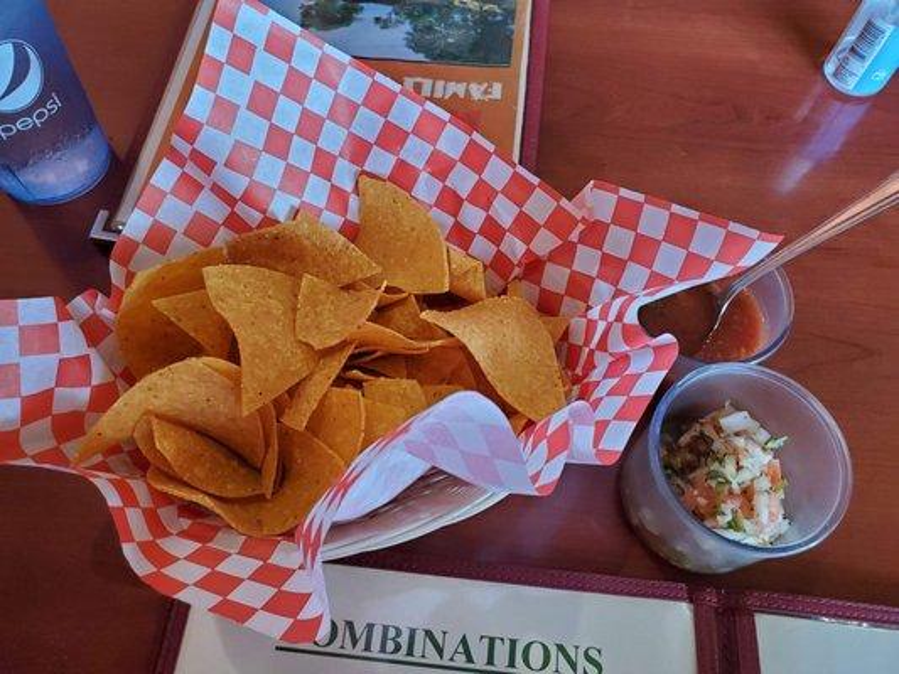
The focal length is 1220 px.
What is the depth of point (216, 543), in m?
0.467
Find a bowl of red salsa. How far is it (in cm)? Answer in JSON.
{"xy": [736, 327], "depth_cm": 56.3}
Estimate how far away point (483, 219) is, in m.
0.552
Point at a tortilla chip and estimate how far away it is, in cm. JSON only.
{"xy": [282, 502], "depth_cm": 48.2}
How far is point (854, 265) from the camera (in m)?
0.602
